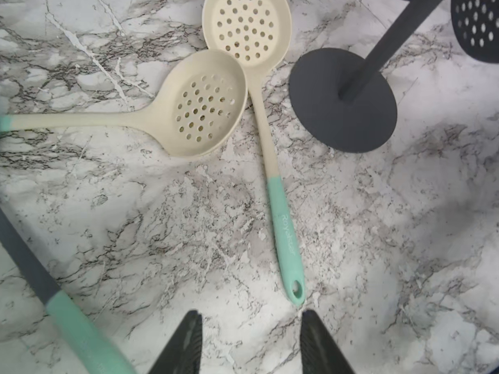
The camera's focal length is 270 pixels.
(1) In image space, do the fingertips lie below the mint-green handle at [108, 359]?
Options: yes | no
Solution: no
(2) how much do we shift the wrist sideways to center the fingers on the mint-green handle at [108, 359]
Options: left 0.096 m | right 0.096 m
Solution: left 0.096 m
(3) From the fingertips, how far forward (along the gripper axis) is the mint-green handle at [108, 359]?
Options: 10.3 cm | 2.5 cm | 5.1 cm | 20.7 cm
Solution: 5.1 cm
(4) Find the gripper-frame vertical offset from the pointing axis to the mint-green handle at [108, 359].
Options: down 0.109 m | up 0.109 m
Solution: down 0.109 m
